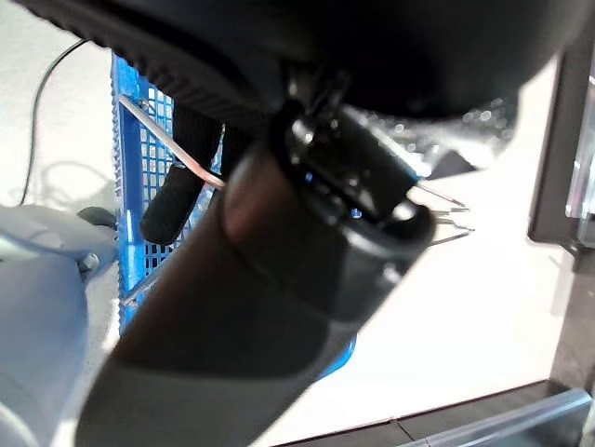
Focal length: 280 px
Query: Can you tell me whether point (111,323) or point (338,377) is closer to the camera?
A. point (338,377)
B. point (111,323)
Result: B
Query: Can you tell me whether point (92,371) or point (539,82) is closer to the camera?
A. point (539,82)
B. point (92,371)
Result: B
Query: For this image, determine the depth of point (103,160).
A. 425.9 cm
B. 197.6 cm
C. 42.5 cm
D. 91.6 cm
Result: C
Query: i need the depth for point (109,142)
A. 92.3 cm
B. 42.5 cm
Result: B
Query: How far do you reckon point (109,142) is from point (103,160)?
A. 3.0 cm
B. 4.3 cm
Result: A
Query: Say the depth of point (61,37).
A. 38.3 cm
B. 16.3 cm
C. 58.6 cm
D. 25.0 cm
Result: A
